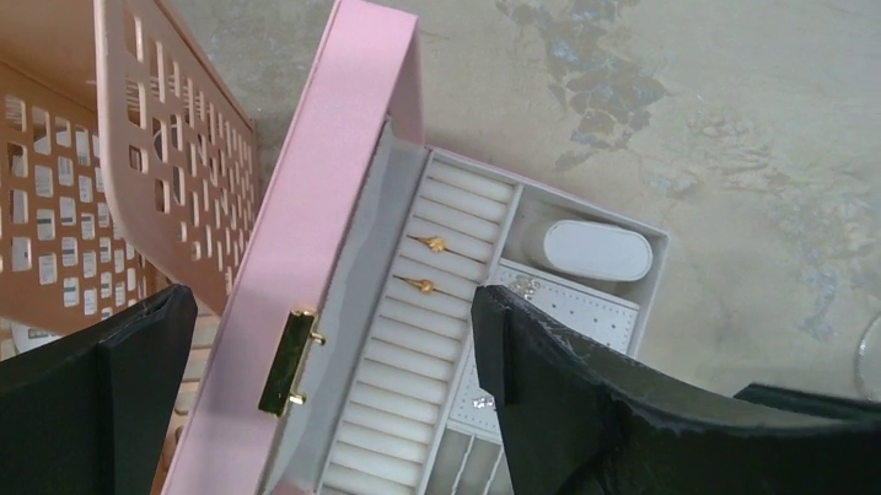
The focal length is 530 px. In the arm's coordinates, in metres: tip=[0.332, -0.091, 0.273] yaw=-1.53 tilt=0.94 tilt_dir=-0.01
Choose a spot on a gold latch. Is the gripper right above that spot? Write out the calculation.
Gold latch: pixel (300, 334)
Spot straight below the gripper: (339, 294)
Offset right in the image ≈ -0.010 m
Offset up in the image ≈ -0.012 m
Image right, in the arm's axes = (cos(yaw), sin(yaw)) = (cos(-1.53), sin(-1.53)) = (0.041, -0.999)
Image up, in the arm's axes = (-sin(yaw), cos(yaw)) = (0.999, 0.041)
Move = offset right · image right + offset up · image up = -0.010 · (0.041, -0.999) + (-0.012) · (0.999, 0.041) = (-0.012, 0.009) m
Goal = tip + move = (0.332, -0.091) + (-0.012, 0.009) = (0.320, -0.082) m
Distance to move = √((-0.012)² + 0.009²) = 0.015 m
Lined up (within 0.02 m)? 0.015 < 0.02, so yes
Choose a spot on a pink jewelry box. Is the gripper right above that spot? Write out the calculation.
Pink jewelry box: pixel (343, 410)
Spot straight below the gripper: (339, 294)
Offset right in the image ≈ 0.008 m
Offset up in the image ≈ -0.080 m
Image right, in the arm's axes = (cos(yaw), sin(yaw)) = (cos(-1.53), sin(-1.53)) = (0.041, -0.999)
Image up, in the arm's axes = (-sin(yaw), cos(yaw)) = (0.999, 0.041)
Move = offset right · image right + offset up · image up = 0.008 · (0.041, -0.999) + (-0.080) · (0.999, 0.041) = (-0.080, -0.011) m
Goal = tip + move = (0.332, -0.091) + (-0.080, -0.011) = (0.252, -0.102) m
Distance to move = √((-0.080)² + (-0.011)²) = 0.081 m
Lined up (within 0.02 m)? 0.081 ≥ 0.02, so no
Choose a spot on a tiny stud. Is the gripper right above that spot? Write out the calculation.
Tiny stud: pixel (423, 285)
Spot straight below the gripper: (339, 294)
Offset right in the image ≈ 0.057 m
Offset up in the image ≈ -0.003 m
Image right, in the arm's axes = (cos(yaw), sin(yaw)) = (cos(-1.53), sin(-1.53)) = (0.041, -0.999)
Image up, in the arm's axes = (-sin(yaw), cos(yaw)) = (0.999, 0.041)
Move = offset right · image right + offset up · image up = 0.057 · (0.041, -0.999) + (-0.003) · (0.999, 0.041) = (-0.001, -0.057) m
Goal = tip + move = (0.332, -0.091) + (-0.001, -0.057) = (0.331, -0.148) m
Distance to move = √((-0.001)² + (-0.057)²) = 0.057 m
Lined up (within 0.02 m)? 0.057 ≥ 0.02, so no
